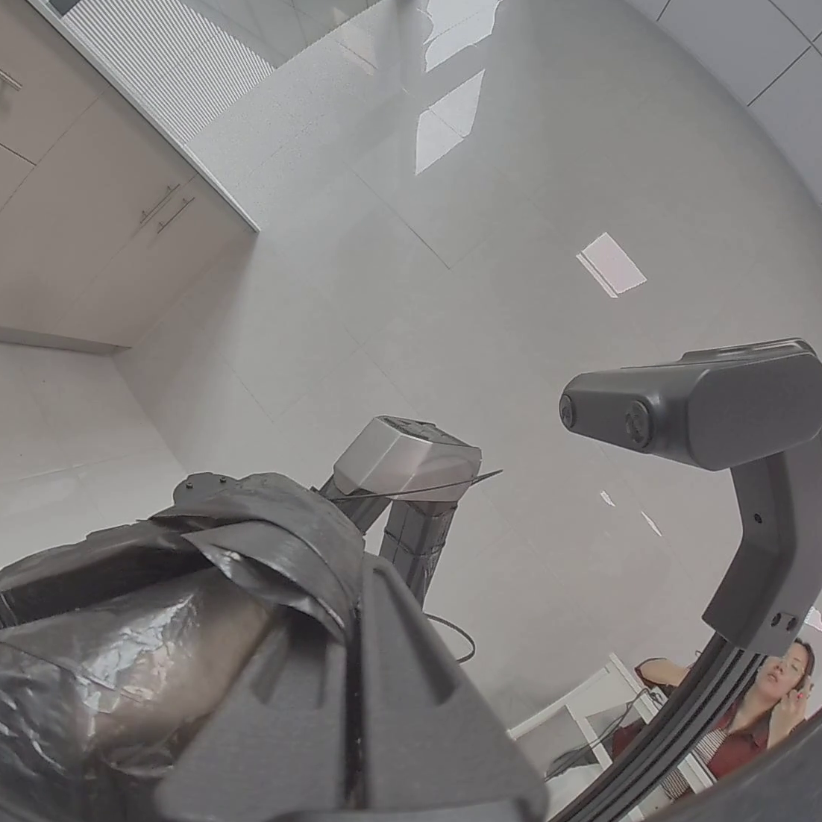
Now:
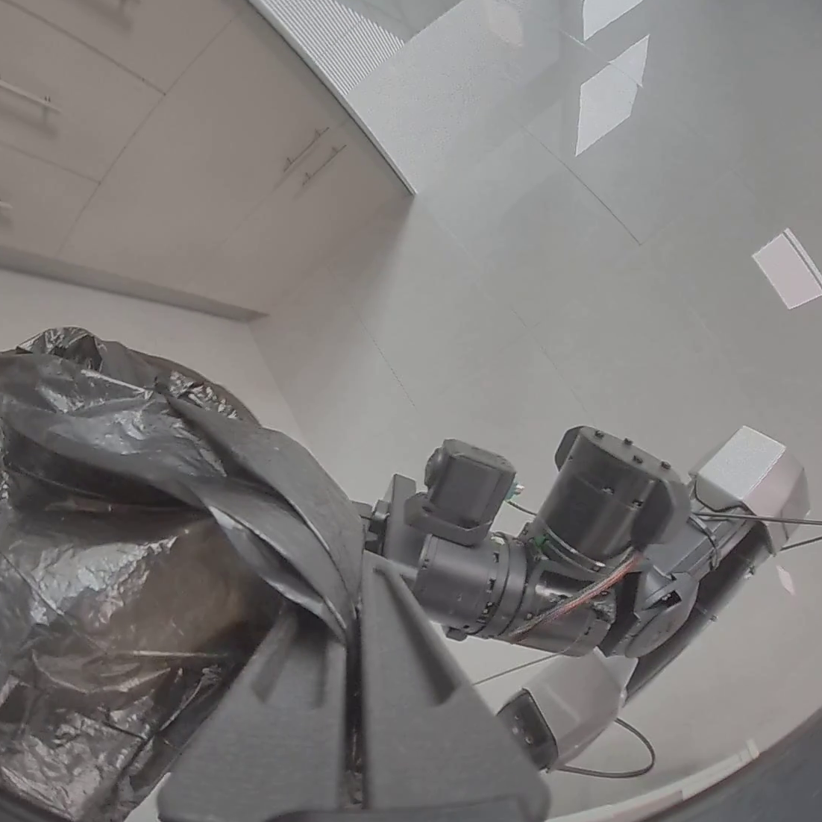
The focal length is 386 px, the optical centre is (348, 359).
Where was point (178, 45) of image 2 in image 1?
[49, 123]
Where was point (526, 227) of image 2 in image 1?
[354, 259]
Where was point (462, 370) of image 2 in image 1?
[307, 384]
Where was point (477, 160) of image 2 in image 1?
[312, 200]
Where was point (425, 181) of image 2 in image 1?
[267, 220]
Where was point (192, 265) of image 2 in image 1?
[58, 310]
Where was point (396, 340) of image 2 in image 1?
[249, 363]
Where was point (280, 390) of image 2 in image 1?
[149, 417]
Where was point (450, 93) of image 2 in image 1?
[290, 137]
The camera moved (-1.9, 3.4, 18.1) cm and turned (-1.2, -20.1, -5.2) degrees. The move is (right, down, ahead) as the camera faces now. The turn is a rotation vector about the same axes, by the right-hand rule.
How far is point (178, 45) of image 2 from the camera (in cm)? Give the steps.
In image 1: (49, 123)
Lens distortion: too large to triangulate
Estimated depth: about 51.0 cm
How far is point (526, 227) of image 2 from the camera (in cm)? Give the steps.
In image 1: (354, 259)
Lens distortion: too large to triangulate
Estimated depth: about 102.4 cm
